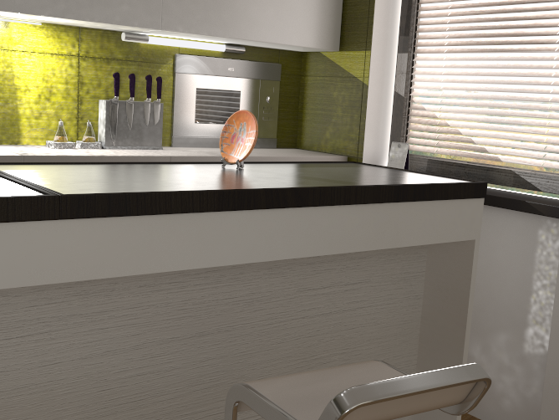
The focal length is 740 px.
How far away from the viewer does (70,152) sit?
10.3ft

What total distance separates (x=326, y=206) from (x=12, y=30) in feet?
6.26

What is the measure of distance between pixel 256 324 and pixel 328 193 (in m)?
0.48

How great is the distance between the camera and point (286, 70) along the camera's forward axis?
4161 mm

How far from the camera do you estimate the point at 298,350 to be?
2.37 meters

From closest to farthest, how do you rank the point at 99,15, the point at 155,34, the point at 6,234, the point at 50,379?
the point at 6,234 < the point at 50,379 < the point at 99,15 < the point at 155,34

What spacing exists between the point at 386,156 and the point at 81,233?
255cm

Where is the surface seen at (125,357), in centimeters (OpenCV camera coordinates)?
(-41, 40, 199)

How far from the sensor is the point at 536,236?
3.05 meters

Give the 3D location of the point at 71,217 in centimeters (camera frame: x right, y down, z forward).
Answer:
(-45, 2, 162)

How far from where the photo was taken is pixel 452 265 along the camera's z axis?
8.47 feet

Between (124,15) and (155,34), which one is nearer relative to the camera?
(124,15)

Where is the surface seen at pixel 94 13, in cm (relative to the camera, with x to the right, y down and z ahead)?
(-77, -82, 311)

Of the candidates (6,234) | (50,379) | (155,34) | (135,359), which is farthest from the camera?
(155,34)

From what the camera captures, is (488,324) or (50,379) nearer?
(50,379)

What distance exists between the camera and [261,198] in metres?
1.92

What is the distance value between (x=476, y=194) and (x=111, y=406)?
1.33 meters

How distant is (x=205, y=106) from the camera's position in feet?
12.7

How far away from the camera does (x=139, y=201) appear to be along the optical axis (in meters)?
1.71

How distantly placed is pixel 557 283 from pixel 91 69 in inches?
88.9

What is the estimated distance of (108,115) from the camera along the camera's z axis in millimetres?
3407

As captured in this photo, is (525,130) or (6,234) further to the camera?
(525,130)

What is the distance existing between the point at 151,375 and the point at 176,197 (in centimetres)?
57
